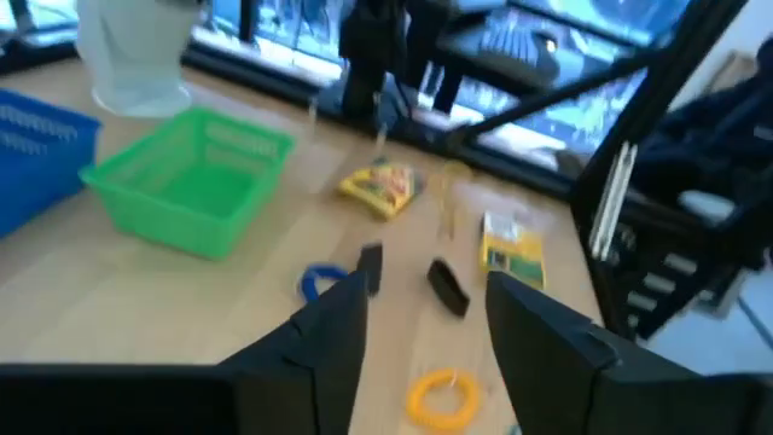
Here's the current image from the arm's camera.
Should you shift left or right to be lined up with the blue basket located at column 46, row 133?
Answer:
Left
how far is the blue basket off the gripper line vertically in the hand cam
A rough figure will do.
Answer:
12 mm up
How far does the hand need to go straight ahead to be even with the blue basket? A rough figure will do.
Answer:
248 mm
